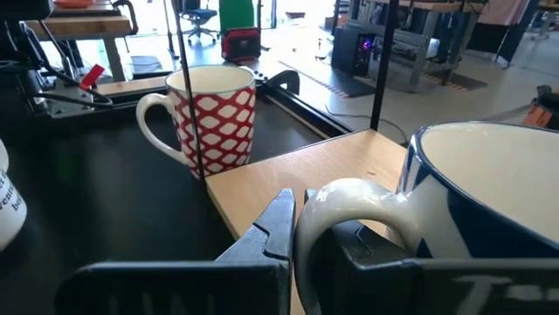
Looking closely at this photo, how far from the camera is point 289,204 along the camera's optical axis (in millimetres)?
92

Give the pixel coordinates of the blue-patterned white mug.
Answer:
(489, 201)

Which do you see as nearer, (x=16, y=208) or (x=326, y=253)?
(x=326, y=253)

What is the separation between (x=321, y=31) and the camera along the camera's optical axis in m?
3.817

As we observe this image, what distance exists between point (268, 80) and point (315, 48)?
10.224 feet

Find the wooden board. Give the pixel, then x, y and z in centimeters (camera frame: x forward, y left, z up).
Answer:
(306,178), at (25.5, -2.6, -1.9)

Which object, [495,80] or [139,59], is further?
[495,80]

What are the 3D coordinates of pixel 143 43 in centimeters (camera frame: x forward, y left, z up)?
(291.9, 137.6, 117.8)

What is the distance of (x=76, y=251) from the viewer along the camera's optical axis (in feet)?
0.761

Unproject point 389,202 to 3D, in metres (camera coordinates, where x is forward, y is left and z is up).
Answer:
(0.074, -0.029, -0.012)

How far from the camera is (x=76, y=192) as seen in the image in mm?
296

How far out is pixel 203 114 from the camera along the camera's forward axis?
25.7 cm

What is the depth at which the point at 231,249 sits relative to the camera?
0.211ft

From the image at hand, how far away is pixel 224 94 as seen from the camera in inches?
10.04

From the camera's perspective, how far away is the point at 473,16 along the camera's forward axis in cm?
266.7

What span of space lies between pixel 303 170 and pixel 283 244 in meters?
0.203

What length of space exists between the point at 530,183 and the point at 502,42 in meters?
4.474

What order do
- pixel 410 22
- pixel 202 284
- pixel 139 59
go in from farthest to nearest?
pixel 410 22
pixel 139 59
pixel 202 284

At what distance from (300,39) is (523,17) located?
2537 mm
